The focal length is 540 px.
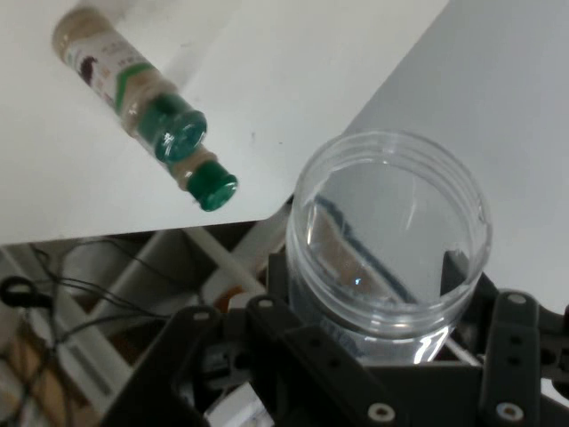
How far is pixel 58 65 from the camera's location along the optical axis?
34.5 cm

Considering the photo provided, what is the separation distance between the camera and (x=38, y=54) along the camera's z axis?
0.33 m

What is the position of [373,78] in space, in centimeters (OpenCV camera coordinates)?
(12.8, -19.4, 78.0)

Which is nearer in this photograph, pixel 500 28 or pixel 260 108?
pixel 260 108

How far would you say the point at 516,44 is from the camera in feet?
3.38

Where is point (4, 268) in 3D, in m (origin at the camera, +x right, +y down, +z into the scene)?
(-0.461, 0.091, 0.891)

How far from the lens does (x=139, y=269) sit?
1447 millimetres

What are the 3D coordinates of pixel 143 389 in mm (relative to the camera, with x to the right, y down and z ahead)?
(-29, 36, 109)

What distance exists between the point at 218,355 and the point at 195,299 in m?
1.27

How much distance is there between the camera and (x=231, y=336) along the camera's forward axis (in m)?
0.14

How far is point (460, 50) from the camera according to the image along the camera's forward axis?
1.09m

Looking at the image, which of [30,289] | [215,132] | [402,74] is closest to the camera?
[215,132]

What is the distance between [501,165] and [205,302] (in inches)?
30.14

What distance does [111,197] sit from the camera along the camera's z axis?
1.645 feet

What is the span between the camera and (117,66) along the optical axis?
312mm

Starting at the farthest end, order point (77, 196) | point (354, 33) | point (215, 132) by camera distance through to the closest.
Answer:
point (354, 33) > point (215, 132) > point (77, 196)

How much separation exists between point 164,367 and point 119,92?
23.0cm

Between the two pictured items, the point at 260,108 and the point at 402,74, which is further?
the point at 402,74

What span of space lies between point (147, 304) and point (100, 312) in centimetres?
18.9

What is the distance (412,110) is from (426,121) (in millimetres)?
39

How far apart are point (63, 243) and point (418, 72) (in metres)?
1.04

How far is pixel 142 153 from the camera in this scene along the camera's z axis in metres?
0.49
